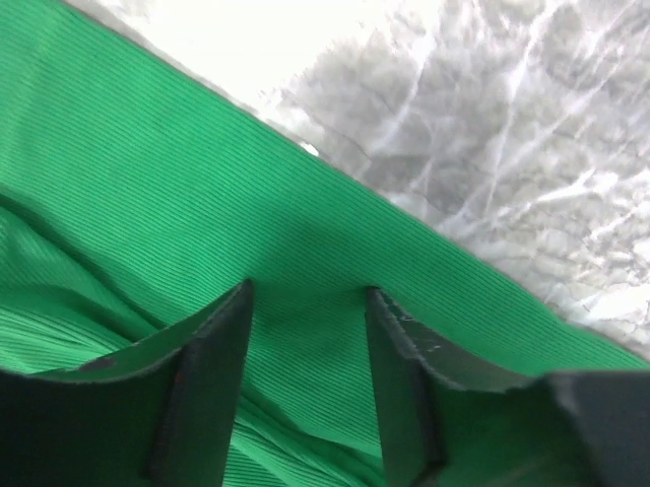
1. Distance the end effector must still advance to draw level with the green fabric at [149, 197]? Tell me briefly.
Around 1.9cm forward.
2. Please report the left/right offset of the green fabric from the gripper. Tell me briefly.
Something like 5.5cm left.
